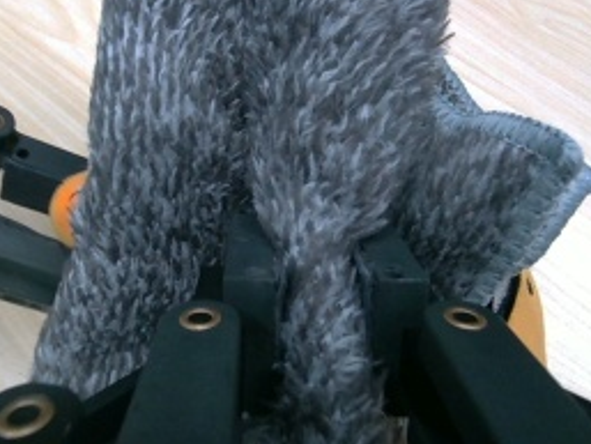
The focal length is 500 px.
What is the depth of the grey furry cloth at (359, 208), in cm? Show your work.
Real size ≈ 8.5 cm
Edges: (90, 157), (548, 245)
Apparent size = √((548 − 90)² + (245 − 157)²) = 466 px
Depth = focal length × real size ÷ apparent size = 500 × 8.5 ÷ 466 = 9.1 cm
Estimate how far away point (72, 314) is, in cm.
9.9
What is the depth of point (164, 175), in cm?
9.1
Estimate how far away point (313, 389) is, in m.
0.08
